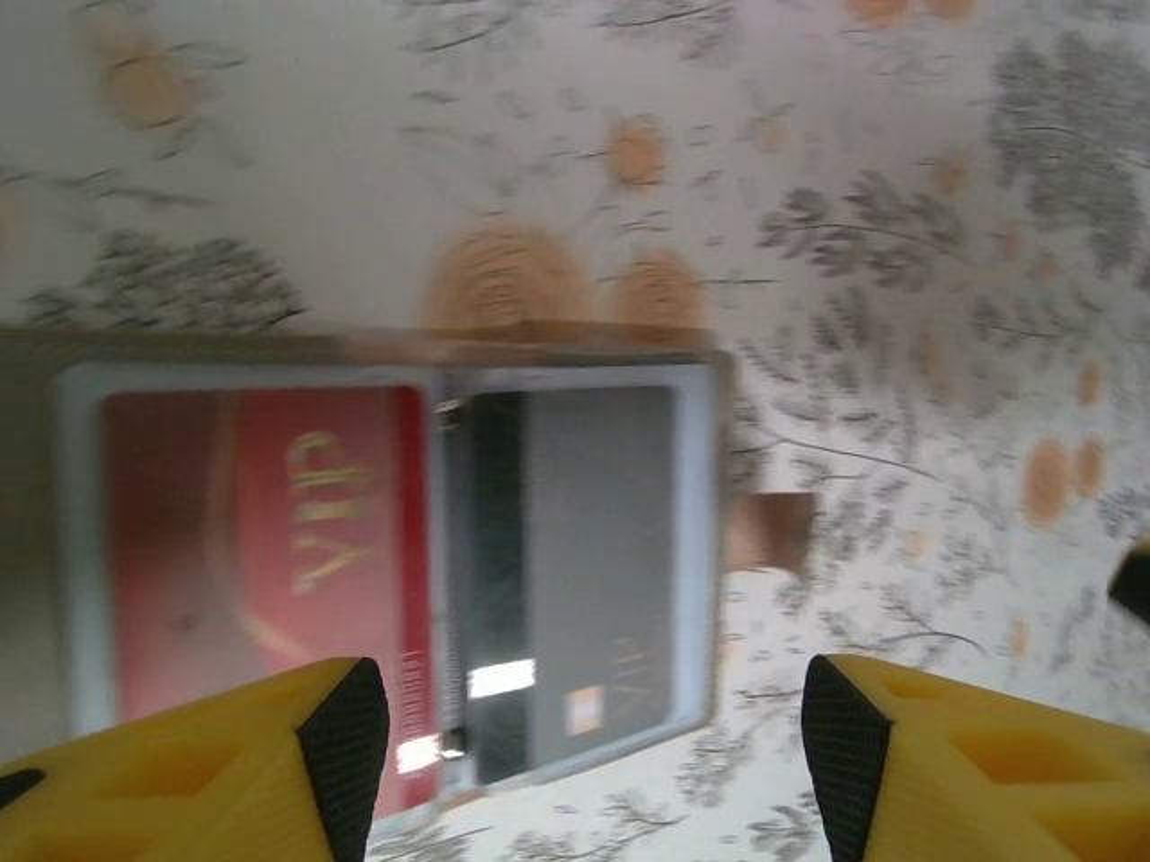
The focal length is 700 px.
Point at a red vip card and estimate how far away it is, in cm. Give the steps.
Position in the image: (270, 507)
Endpoints: (115, 609), (429, 597)
Size in pixels = sqrt((429 - 115)**2 + (609 - 597)**2) = 314 px
Physical size ~ 5.3 cm
Distance = focal length * physical size / size in pixels = 700 * 5.3 / 314 = 11.8 cm
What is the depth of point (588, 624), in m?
0.160
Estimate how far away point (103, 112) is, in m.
0.115
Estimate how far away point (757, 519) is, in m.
0.205
